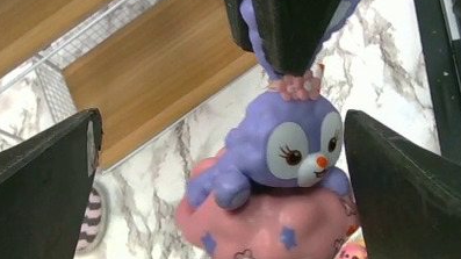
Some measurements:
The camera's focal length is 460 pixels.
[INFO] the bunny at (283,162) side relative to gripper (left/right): right
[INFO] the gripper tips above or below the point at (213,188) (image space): above
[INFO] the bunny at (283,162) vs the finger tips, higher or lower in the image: lower
